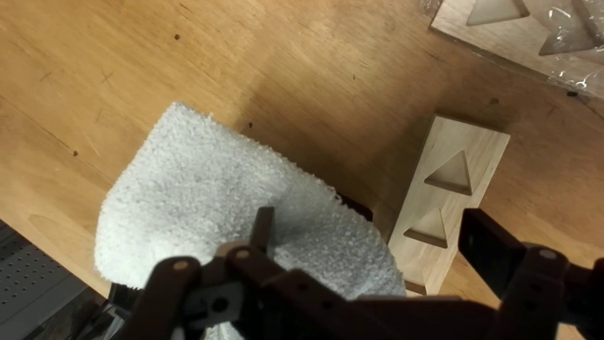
<question>Of the spot at (412,26) and the spot at (208,133), which lies nearer to the camera? Return JSON.</question>
<answer>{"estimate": "spot at (208,133)"}</answer>
<question>Please tell me the depth of the spot at (420,250) as seen from the camera. Answer in centimeters. Return JSON.</question>
<answer>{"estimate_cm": 28.1}</answer>
<question>Depth reading at the spot at (462,129) in centimeters? Return JSON.</question>
<answer>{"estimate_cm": 24.4}</answer>
<question>Tell me how far into the scene the spot at (248,201) sits, measured from the camera. Answer in centimeters. Return JSON.</question>
<answer>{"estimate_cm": 16.4}</answer>
<question>Would you say the spot at (206,45) lies more than 60 centimeters from where the camera is? Return JSON.</question>
<answer>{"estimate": false}</answer>
<question>Give me the range from the camera to the spot at (457,159). Answer in centimeters. Return JSON.</question>
<answer>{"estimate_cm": 25.4}</answer>
<question>Length of the straight line joining the spot at (412,26) and the spot at (248,201) in centimeters? Return JSON.</question>
<answer>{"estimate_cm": 17.3}</answer>
<question>How far is the spot at (462,129) located from the spot at (457,159) in centimeters? Return JSON.</question>
<answer>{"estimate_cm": 2.3}</answer>
